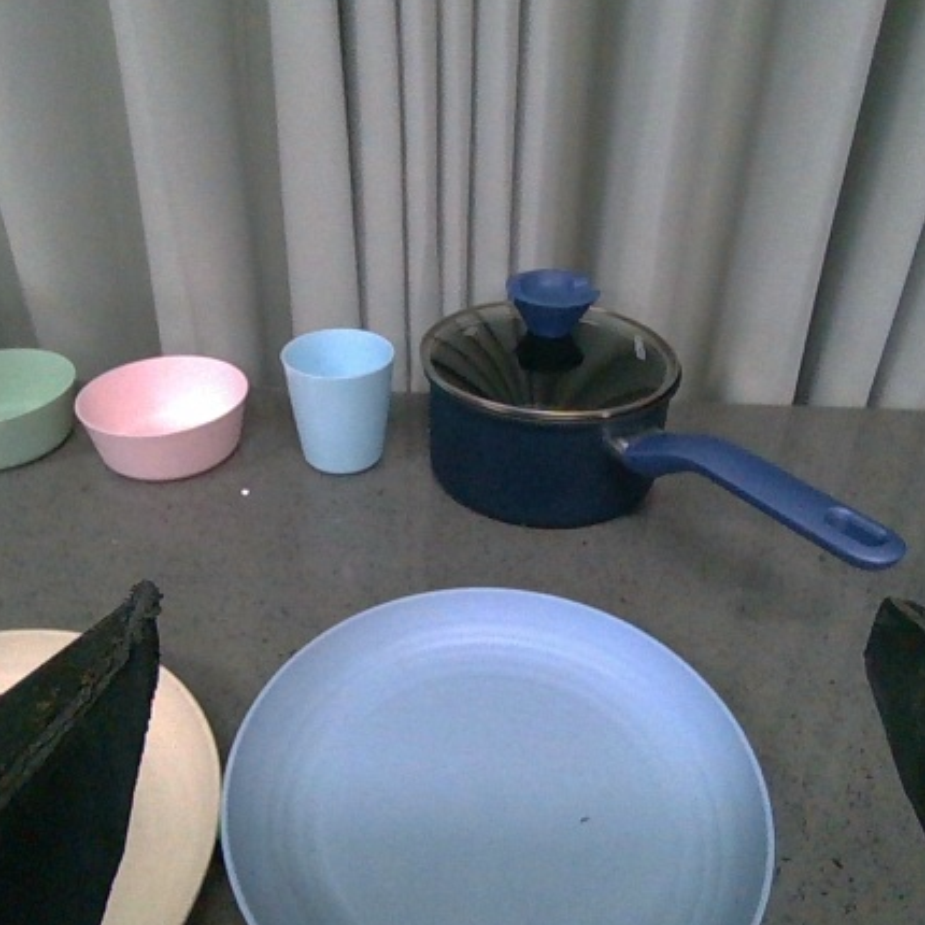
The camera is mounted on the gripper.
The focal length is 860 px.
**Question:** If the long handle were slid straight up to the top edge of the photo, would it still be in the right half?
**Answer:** yes

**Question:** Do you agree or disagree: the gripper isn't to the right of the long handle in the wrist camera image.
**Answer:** agree

